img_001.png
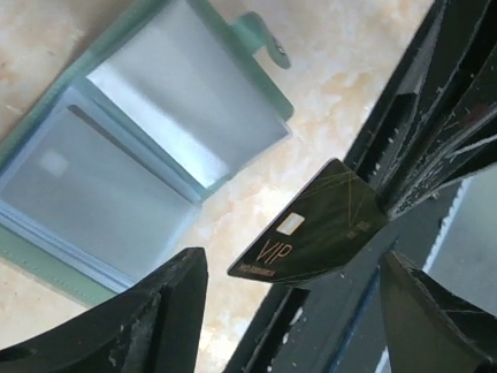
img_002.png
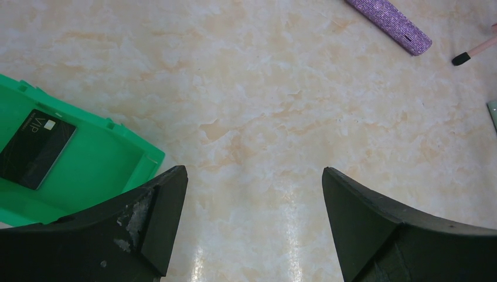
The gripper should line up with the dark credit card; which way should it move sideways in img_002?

left

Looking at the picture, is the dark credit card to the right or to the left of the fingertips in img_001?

right

